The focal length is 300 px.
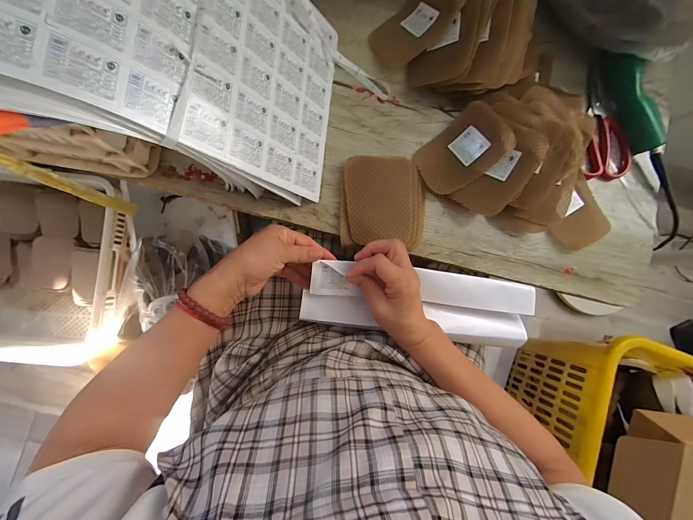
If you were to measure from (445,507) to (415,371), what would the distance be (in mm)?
188

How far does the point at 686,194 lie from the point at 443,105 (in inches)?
53.15

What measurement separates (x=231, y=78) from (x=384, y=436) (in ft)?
1.165

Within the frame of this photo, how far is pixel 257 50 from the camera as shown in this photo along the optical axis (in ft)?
1.094

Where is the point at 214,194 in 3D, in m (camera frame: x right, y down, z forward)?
(-0.176, -0.088, 0.395)

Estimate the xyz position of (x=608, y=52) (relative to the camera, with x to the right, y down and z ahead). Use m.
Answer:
(0.407, -0.323, 0.461)

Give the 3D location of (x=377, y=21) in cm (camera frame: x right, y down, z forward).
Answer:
(4.7, -36.7, 45.7)

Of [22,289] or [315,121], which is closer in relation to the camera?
[315,121]

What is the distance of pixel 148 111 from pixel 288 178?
0.154m

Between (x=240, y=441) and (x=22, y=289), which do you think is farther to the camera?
(x=22, y=289)

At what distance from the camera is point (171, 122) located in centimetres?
25.9

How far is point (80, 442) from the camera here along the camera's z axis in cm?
24.8

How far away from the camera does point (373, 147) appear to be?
17.08 inches

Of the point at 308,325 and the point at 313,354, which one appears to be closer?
the point at 313,354

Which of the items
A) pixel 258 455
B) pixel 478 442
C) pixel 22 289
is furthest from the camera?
pixel 22 289

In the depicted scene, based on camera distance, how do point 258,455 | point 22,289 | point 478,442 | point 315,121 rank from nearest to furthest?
point 258,455 < point 478,442 < point 315,121 < point 22,289

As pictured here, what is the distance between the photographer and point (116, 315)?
2.419 feet

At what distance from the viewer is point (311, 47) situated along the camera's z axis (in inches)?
15.75

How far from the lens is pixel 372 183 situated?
0.412m

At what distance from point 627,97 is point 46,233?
1.273 meters

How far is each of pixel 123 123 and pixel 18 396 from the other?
113.2 centimetres

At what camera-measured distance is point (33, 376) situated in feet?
2.823

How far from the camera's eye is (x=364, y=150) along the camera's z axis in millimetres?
432
